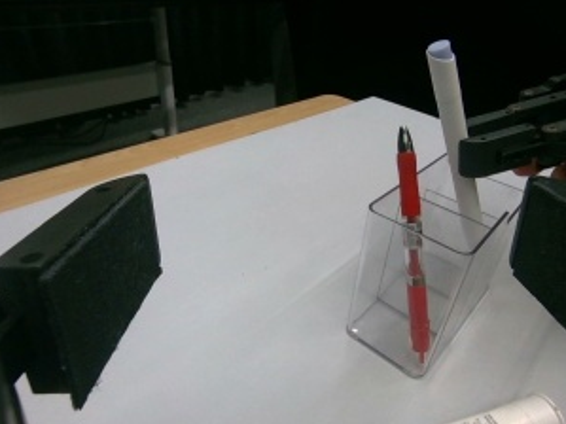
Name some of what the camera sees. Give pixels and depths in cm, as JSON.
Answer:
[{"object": "red pen", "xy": [413, 260], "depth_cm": 21.6}]

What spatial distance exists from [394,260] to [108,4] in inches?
46.97

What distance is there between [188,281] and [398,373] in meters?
0.17

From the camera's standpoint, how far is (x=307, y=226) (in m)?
0.39

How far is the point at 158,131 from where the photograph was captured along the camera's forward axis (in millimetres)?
2116

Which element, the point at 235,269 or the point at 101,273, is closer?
the point at 101,273

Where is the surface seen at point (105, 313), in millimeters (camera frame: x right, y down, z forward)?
(-32, 18, 75)

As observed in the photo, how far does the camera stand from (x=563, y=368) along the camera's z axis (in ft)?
0.86

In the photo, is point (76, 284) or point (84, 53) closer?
point (76, 284)

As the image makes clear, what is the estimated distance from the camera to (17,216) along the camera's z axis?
383mm

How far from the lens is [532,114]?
0.784ft

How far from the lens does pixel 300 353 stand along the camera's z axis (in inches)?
10.65

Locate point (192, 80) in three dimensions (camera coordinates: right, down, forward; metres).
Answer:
(-0.532, -0.777, 2.454)

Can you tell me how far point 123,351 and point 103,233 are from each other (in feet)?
0.73

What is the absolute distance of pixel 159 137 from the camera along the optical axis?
2.02 m

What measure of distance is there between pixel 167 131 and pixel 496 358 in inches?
74.13

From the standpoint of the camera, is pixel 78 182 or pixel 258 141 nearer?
pixel 78 182

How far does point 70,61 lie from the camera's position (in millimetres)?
1891
